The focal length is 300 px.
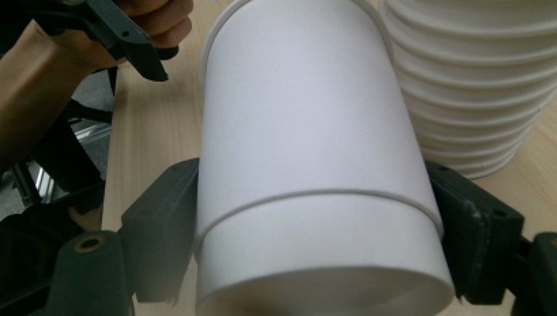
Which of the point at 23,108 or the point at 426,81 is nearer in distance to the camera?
the point at 426,81

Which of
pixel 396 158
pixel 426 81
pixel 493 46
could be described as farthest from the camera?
pixel 426 81

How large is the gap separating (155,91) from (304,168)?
27.3 centimetres

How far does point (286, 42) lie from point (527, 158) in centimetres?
17.9

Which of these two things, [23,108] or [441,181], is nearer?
[441,181]

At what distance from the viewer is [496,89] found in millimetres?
123

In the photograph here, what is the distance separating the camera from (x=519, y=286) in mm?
62

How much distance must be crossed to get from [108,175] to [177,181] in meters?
0.192

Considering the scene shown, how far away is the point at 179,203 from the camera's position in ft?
0.228

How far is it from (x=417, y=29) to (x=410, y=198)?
8.9 centimetres

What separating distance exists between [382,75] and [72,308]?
0.083 m

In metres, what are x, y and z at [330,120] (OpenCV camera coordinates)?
(0.011, -0.008, 0.064)

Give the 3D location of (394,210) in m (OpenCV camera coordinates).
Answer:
(0.022, 0.010, 0.057)

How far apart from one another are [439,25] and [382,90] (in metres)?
0.056

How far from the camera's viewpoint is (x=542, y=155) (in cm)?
17.4

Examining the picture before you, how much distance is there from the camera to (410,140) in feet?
0.243

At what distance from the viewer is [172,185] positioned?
7.5cm

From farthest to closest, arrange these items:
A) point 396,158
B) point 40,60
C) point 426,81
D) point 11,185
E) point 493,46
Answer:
point 11,185, point 40,60, point 426,81, point 493,46, point 396,158

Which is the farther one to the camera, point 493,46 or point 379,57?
point 493,46

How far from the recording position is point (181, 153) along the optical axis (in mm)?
234

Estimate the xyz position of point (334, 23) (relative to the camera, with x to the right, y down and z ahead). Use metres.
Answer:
(0.016, -0.038, 0.083)

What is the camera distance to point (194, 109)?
0.265 metres

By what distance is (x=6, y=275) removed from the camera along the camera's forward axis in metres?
0.244
